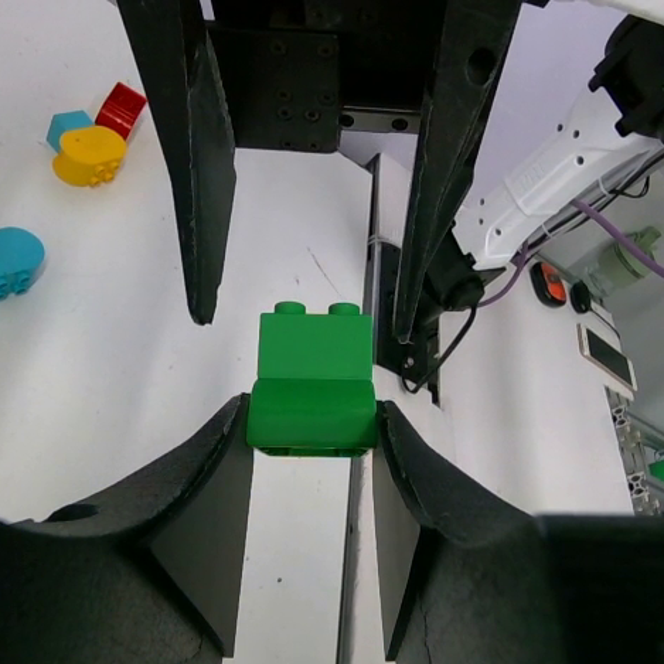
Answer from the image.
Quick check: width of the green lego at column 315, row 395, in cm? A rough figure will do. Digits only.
3
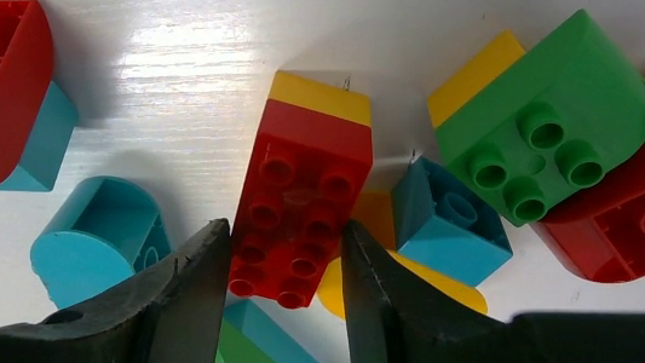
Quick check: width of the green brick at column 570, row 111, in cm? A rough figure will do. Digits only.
5
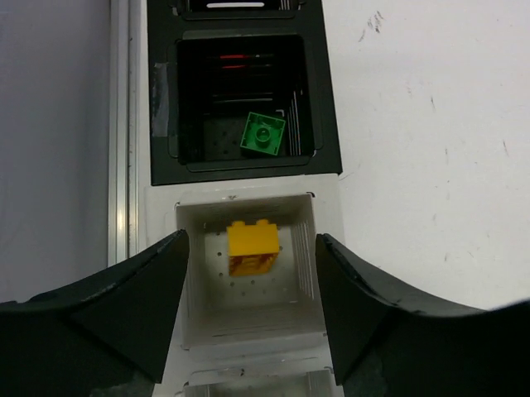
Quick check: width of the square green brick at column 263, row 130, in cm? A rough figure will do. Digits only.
3
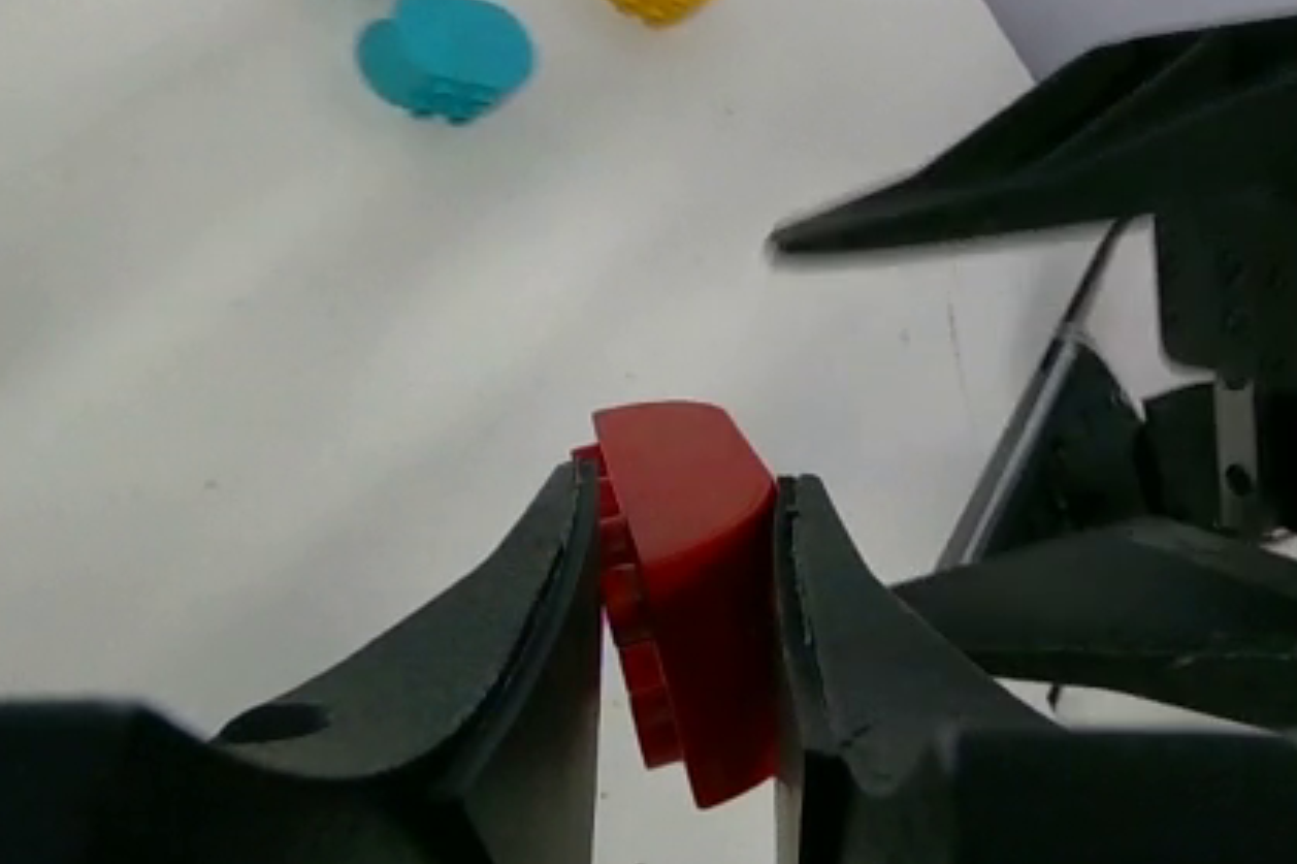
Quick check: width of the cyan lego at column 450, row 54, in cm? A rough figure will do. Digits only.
6
